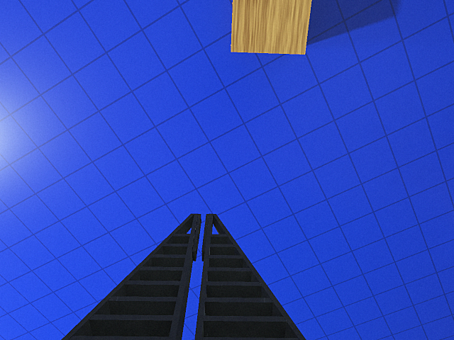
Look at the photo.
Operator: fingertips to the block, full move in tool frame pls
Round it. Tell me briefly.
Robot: Move 3 cm right, 8 cm up and 7 cm forward.
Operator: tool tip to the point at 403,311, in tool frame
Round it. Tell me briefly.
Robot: 19 cm right, 17 cm down and 11 cm forward in the hand's frame.
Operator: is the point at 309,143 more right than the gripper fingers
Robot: yes
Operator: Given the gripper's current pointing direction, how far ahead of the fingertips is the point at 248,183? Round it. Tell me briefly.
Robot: 11 cm or so.
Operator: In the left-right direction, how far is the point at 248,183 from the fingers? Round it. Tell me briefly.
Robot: Maybe 3 cm right.
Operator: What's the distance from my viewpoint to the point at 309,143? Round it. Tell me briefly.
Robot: Around 25 cm.
